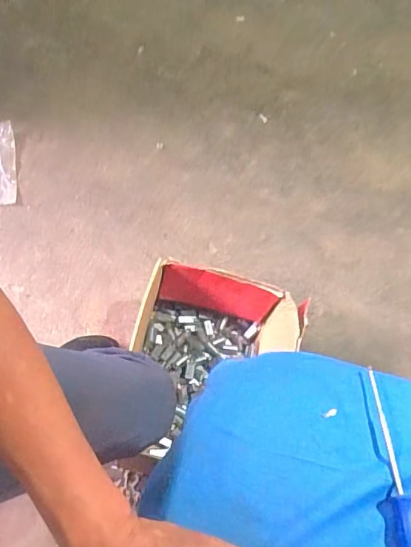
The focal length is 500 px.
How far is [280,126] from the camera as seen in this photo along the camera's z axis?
1528mm

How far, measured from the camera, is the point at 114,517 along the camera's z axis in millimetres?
314

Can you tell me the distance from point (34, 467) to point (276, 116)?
1.380 meters

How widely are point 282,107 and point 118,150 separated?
0.492 m

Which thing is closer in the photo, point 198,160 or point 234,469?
point 234,469

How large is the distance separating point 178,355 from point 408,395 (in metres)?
0.652

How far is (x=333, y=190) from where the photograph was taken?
56.24 inches

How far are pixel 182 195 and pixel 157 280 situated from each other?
13.63 inches

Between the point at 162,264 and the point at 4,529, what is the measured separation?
23.21 inches

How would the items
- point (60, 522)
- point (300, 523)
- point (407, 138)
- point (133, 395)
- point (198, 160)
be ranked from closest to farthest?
1. point (60, 522)
2. point (300, 523)
3. point (133, 395)
4. point (198, 160)
5. point (407, 138)

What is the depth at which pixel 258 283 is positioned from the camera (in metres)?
1.016

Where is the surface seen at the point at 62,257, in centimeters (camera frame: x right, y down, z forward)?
(-33.6, -3.5, 115.4)

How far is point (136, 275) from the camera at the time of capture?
1165 mm

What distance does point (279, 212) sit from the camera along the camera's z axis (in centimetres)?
136.6

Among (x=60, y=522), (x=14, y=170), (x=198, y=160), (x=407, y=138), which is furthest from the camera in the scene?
(x=407, y=138)

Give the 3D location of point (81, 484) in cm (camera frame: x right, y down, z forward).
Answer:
(-8.2, 14.1, 31.1)

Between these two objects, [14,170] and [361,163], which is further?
[361,163]

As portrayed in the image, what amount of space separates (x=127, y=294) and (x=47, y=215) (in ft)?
0.953

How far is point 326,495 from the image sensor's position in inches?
15.36

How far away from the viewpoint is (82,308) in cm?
110.8

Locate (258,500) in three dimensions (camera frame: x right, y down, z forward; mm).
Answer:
(40, 174, 376)

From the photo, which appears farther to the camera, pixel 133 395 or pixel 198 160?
pixel 198 160

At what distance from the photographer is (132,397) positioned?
588 mm
